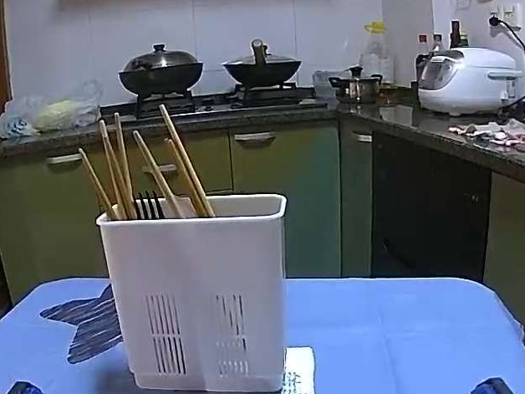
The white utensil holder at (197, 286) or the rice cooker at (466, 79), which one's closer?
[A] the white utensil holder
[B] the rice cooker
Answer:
[A]
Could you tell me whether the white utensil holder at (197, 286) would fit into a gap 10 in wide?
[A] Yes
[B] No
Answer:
[A]
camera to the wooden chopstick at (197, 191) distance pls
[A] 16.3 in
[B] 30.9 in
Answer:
[A]
